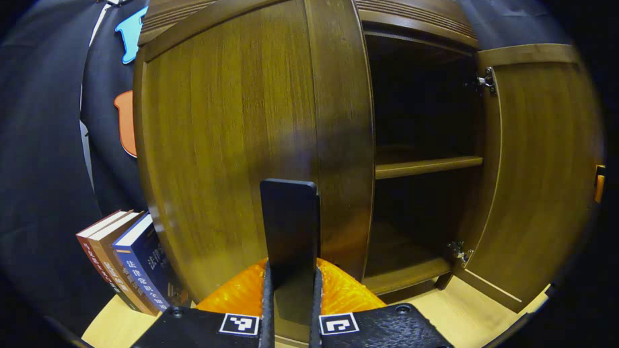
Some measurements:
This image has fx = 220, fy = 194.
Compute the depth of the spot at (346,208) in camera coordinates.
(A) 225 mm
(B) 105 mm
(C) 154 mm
(C)

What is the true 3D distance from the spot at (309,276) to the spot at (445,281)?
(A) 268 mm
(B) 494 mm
(B)

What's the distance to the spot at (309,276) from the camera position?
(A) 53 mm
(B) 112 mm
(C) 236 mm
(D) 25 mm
(B)

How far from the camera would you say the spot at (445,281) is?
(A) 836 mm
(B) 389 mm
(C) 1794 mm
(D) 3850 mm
(B)

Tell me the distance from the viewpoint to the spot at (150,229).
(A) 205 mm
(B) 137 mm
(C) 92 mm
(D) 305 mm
(D)

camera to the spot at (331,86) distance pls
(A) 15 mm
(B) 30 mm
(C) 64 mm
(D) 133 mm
(D)

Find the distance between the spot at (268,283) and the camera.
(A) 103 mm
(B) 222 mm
(A)

